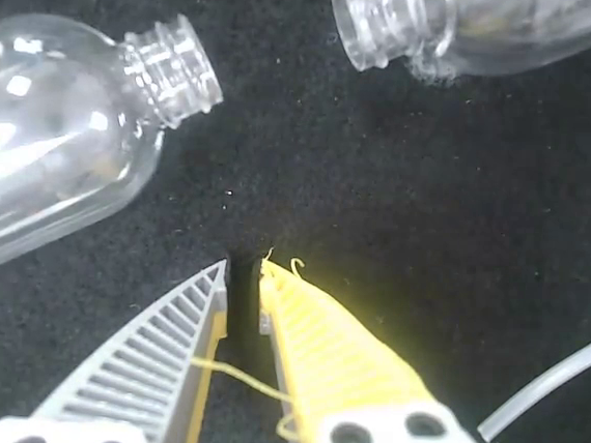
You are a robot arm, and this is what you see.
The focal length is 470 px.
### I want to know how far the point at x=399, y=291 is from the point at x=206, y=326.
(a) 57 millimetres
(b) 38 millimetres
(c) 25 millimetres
(a)

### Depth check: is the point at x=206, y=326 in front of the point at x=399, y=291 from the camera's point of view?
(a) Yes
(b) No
(a)

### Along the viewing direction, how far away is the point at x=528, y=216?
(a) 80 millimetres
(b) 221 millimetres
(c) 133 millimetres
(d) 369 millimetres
(c)

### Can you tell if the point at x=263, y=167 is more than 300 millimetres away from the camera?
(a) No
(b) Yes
(a)

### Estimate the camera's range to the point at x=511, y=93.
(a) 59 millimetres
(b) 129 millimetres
(b)

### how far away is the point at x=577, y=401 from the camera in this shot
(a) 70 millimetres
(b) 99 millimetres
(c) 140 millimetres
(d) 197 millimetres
(c)

